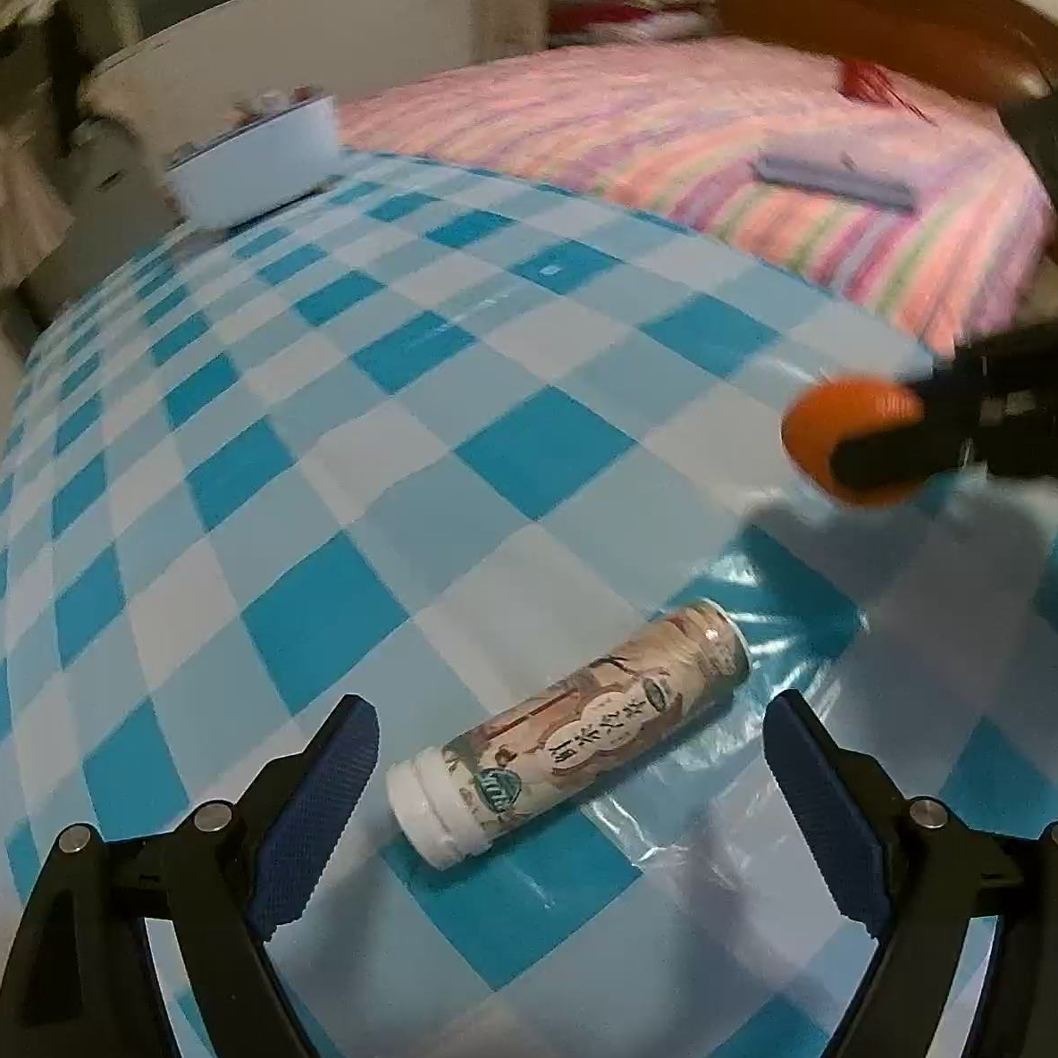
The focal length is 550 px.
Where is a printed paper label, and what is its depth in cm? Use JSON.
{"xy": [580, 733], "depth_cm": 13.1}
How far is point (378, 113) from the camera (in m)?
0.724
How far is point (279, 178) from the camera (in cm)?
42.4
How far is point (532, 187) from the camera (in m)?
0.390
